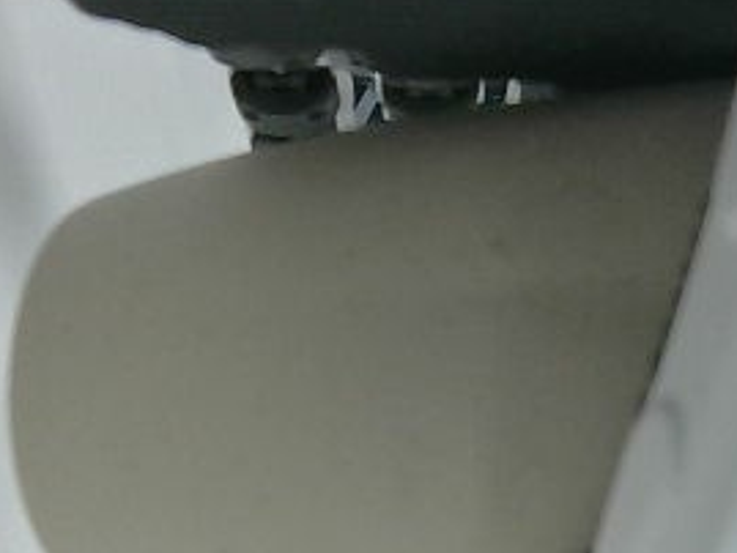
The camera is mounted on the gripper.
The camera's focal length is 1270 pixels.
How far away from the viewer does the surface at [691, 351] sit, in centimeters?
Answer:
9.4 cm.
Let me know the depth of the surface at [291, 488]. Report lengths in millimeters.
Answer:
128 mm.
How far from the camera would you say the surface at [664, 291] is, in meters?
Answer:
0.115 m.
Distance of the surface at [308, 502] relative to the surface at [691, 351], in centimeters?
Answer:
4.8 cm.
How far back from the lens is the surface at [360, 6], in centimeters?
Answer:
11.1 cm.
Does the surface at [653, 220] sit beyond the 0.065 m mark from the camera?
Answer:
Yep.
